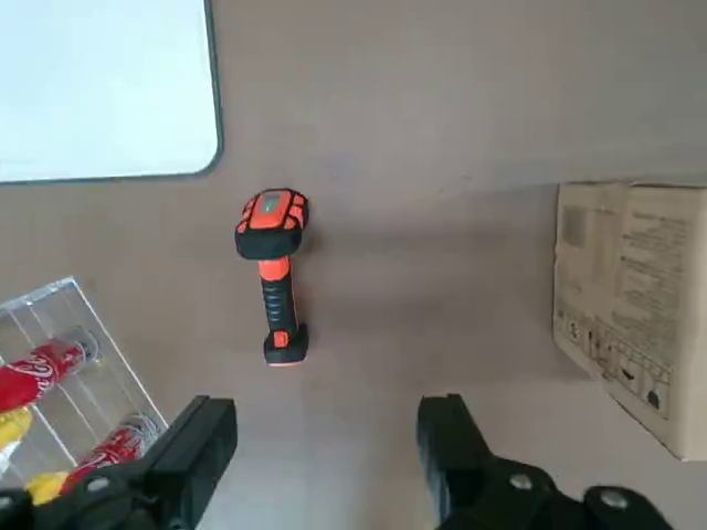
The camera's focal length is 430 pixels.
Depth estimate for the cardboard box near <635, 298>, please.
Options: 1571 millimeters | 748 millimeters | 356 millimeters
356 millimeters
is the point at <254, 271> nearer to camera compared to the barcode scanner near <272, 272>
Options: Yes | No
No
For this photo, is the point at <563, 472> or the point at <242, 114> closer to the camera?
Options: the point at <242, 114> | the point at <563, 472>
the point at <242, 114>
